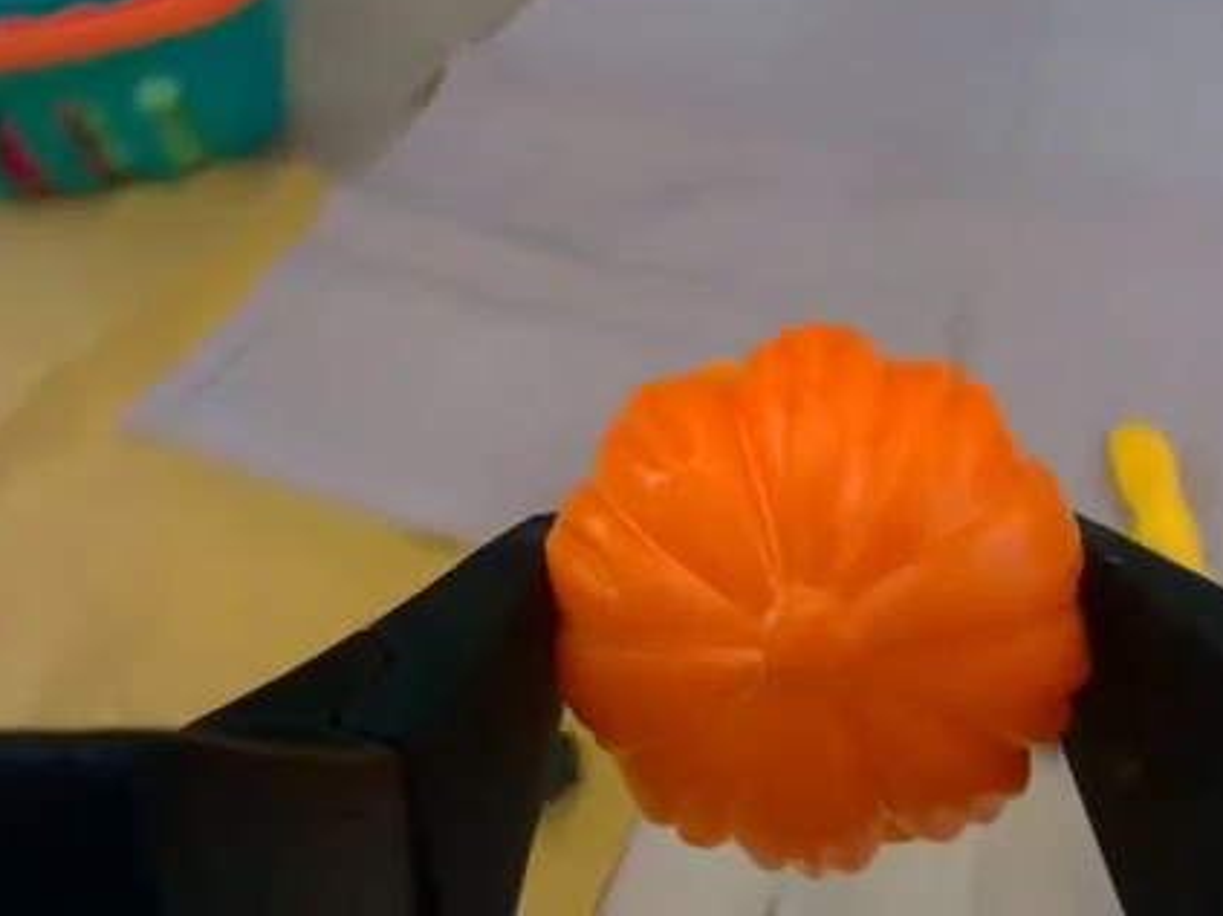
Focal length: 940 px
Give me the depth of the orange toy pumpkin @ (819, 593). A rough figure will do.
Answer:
7 centimeters
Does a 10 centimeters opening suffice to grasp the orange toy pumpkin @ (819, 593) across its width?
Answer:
yes
